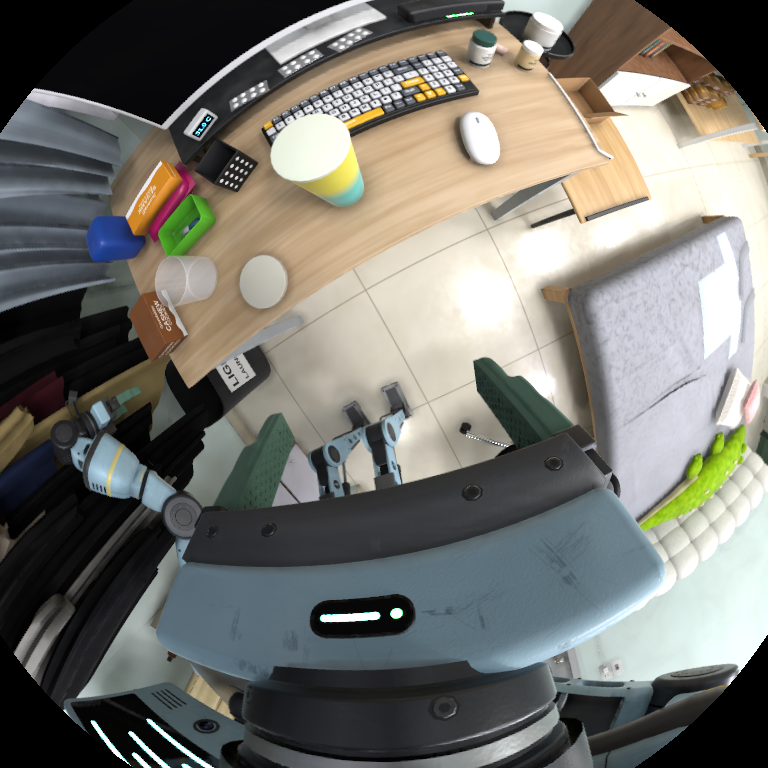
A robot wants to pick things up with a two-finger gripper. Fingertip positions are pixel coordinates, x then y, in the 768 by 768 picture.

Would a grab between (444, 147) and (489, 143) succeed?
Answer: No

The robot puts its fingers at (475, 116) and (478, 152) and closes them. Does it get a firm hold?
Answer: No

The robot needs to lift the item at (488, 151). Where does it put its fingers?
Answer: [[455, 140], [500, 141]]

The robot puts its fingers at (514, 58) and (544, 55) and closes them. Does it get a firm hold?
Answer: Yes

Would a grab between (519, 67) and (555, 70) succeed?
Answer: No

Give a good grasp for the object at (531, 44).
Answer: [[513, 48], [542, 63]]

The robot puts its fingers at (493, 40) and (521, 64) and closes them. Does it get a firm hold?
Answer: No

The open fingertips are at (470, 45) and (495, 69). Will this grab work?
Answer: No

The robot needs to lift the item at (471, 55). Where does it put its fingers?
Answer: [[463, 41], [500, 52]]

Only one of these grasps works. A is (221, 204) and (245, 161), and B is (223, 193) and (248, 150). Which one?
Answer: B

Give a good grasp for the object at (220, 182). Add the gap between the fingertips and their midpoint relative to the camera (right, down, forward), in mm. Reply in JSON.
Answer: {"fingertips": [[221, 192], [249, 151]], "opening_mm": 89, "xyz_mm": [-261, -373, 334]}

